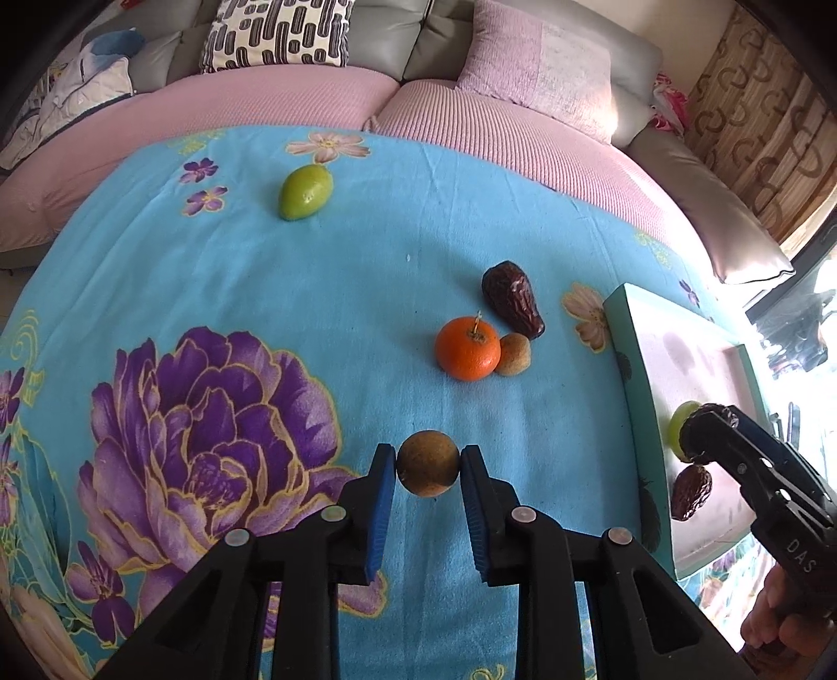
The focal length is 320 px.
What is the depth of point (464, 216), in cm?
25.3
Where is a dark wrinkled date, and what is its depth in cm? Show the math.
Location: (507, 289)
Edge pixels: (495, 266), (532, 339)
Apparent span = √((532 − 495)² + (339 − 266)²) = 82 px
True span ≈ 5.4 cm
Distance = focal length × true span / apparent span = 320 × 5.4 / 82 = 21.1 cm
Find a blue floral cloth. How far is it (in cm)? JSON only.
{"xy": [204, 362], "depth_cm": 14.4}
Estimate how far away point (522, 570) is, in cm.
6.5
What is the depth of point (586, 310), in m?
0.241
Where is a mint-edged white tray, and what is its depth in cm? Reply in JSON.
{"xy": [675, 357], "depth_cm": 24.5}
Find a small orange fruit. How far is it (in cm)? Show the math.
Location: (466, 348)
Edge pixels: (434, 353), (500, 344)
Apparent span = √((500 − 434)² + (353 − 344)²) = 67 px
True span ≈ 3.6 cm
Distance = focal length × true span / apparent span = 320 × 3.6 / 67 = 17.2 cm
